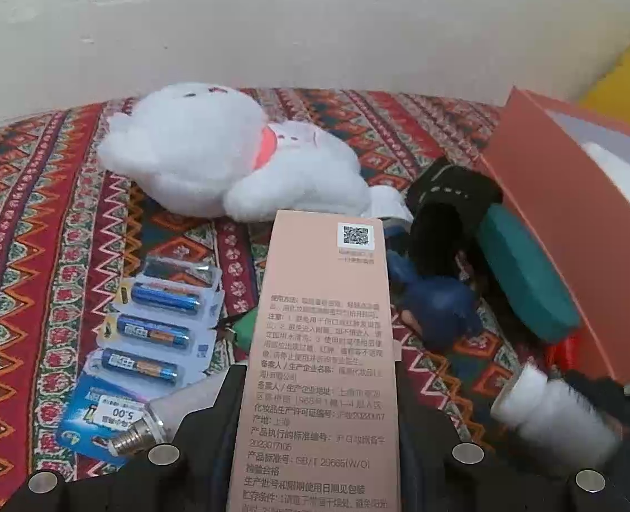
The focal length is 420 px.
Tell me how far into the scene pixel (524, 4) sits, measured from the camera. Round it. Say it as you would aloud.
sixty centimetres
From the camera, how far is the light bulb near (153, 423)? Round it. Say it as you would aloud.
nineteen centimetres
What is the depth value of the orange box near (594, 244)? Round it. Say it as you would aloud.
twenty-eight centimetres
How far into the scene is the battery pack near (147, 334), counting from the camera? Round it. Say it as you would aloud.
twenty-five centimetres
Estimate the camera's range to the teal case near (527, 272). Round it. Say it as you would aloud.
twenty-eight centimetres
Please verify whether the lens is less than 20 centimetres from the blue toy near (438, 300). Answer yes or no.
no
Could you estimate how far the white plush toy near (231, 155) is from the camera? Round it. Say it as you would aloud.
twenty-nine centimetres
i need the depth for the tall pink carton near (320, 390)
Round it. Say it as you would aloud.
nine centimetres
